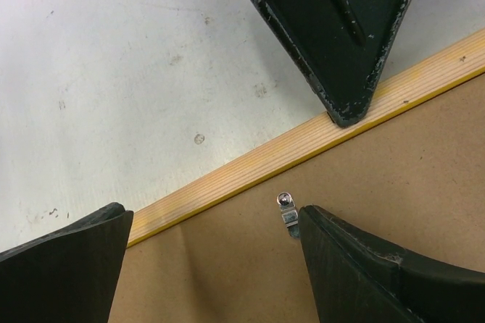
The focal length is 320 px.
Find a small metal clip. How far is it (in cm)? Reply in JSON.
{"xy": [283, 198], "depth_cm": 16.7}
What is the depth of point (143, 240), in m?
0.197
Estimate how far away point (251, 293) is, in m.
0.166
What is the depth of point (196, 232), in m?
0.183
